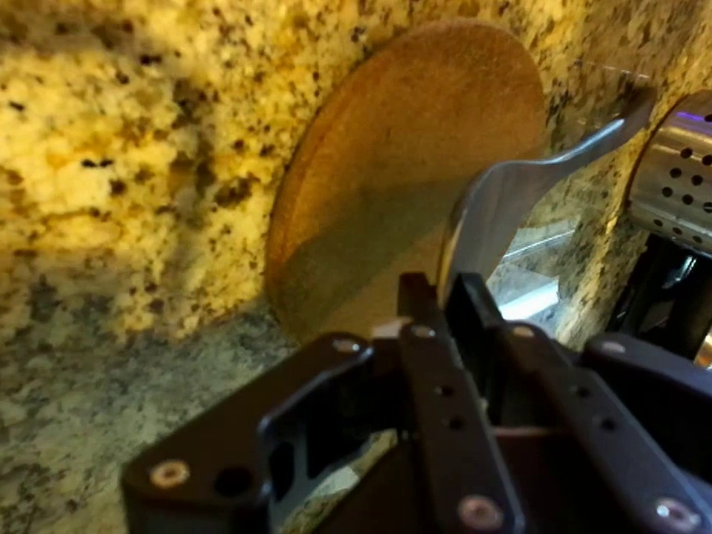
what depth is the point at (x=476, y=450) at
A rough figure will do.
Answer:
81 millimetres
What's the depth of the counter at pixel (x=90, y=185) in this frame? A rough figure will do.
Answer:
159 millimetres
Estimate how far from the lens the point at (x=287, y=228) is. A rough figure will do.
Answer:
205 millimetres
